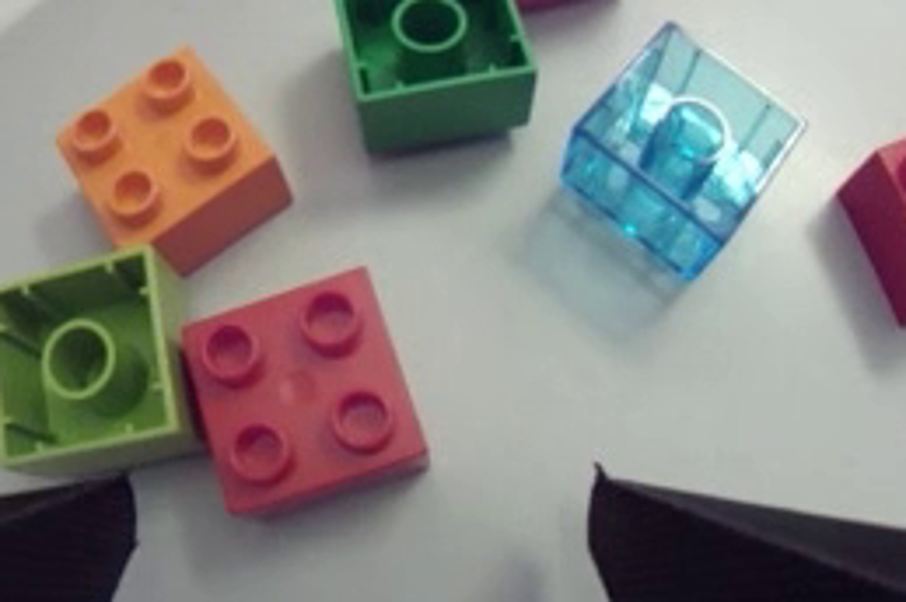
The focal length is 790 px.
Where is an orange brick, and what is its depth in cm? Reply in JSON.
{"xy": [176, 152], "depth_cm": 13.5}
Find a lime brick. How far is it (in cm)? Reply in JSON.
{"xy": [85, 358], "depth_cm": 13.0}
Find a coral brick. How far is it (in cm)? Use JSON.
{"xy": [306, 386], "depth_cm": 12.0}
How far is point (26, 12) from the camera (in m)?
0.174
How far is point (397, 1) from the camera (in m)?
0.146
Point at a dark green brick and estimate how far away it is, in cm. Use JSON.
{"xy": [428, 43], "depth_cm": 14.5}
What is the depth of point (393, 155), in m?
0.151
